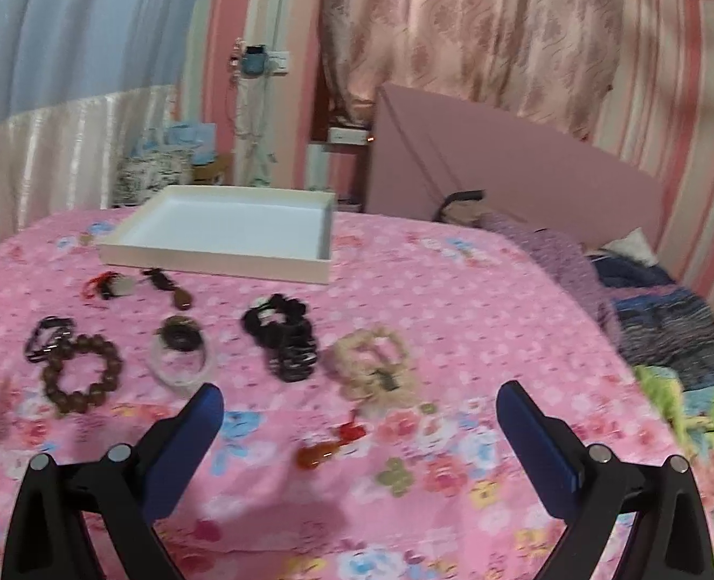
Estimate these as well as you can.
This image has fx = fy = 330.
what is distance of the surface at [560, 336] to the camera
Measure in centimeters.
37.4 cm.
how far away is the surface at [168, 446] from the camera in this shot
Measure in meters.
I'd estimate 0.070 m.
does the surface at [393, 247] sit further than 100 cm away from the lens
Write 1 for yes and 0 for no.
0
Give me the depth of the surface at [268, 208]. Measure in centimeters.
It's 57.6 cm away.
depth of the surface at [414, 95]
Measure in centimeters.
Approximately 108.6 cm.
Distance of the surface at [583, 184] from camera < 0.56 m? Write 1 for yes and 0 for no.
0
